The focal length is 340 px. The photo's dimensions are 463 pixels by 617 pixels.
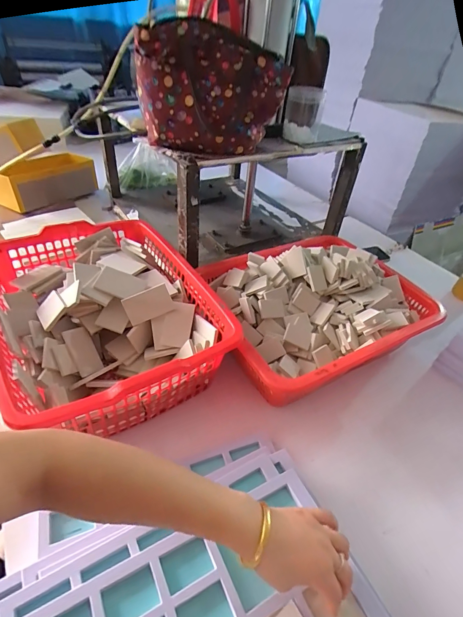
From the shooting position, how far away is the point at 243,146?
641 millimetres

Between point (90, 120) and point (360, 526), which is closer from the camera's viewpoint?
point (360, 526)

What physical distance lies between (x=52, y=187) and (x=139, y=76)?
2.434 feet

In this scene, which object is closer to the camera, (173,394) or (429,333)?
(173,394)

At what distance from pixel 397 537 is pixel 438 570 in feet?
0.19

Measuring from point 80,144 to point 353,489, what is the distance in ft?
5.72

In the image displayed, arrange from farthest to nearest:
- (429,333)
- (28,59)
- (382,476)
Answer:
(28,59)
(429,333)
(382,476)

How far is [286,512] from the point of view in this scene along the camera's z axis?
37.2cm

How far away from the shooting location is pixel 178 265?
70.7cm

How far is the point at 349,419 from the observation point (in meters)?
0.64

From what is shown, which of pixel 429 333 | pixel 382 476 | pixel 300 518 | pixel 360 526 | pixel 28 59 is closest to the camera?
pixel 300 518

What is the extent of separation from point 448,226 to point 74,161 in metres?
1.46

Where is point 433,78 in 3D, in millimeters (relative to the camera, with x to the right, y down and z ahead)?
(783, -890, 1298)

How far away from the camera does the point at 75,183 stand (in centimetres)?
115.1

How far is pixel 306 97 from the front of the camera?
697 mm

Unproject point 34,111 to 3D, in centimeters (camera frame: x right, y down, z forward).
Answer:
(-91.4, -91.8, 155.9)

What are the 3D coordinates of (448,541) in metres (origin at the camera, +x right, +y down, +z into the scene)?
(0.322, 0.346, 0.498)

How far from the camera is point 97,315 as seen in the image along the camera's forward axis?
662mm

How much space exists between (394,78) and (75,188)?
123.9 centimetres

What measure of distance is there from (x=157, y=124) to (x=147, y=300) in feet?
1.07

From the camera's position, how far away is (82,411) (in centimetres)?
43.8

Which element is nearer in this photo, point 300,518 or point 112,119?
point 300,518

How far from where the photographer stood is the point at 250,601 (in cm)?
36.9
